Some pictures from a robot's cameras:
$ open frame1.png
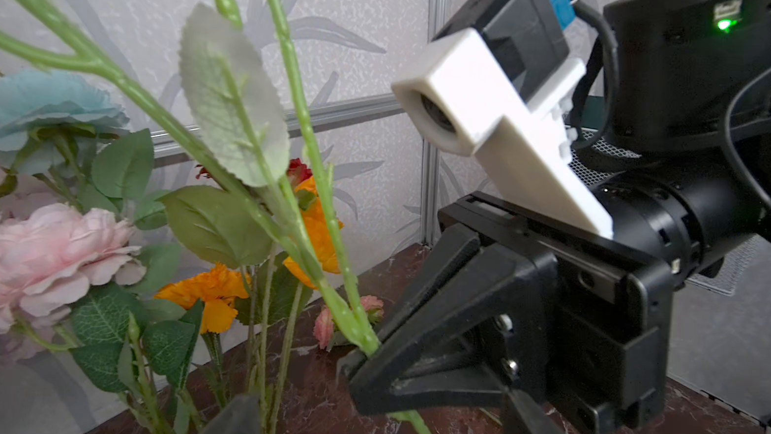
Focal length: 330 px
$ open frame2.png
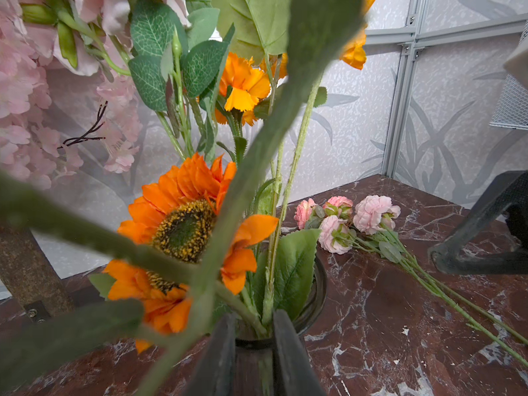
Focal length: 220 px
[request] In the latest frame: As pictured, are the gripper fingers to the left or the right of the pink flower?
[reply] left
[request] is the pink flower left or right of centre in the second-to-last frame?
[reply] left
